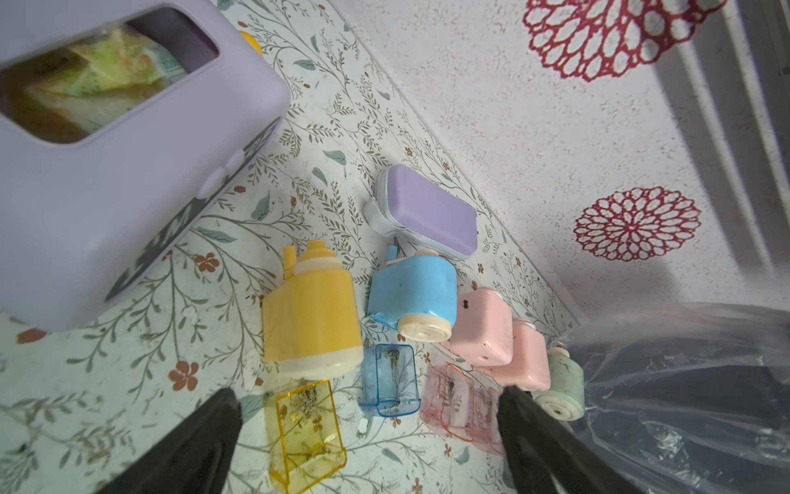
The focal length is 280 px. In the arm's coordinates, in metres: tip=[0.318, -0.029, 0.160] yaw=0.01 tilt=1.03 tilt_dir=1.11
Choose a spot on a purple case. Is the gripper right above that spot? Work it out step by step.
Purple case: pixel (412, 210)
Where the gripper would land: (255, 384)
Offset right in the picture ≈ 0.128 m
Offset up in the picture ≈ 0.161 m
Picture right, in the arm's axes = (cos(yaw), sin(yaw)) = (cos(0.01), sin(0.01)) = (1.000, 0.010)
Picture up, in the arm's axes = (-sin(yaw), cos(yaw)) = (-0.010, 1.000)
Move = offset right × picture right + offset up × picture up = 0.128 × (1.000, 0.010) + 0.161 × (-0.010, 1.000) = (0.126, 0.162) m
Target = tip + move = (0.318, -0.029) + (0.126, 0.162) = (0.444, 0.133) m
Length of the move = √(0.126² + 0.162²) = 0.205 m
Lined up (within 0.02 m)? 0.205 ≥ 0.02, so no
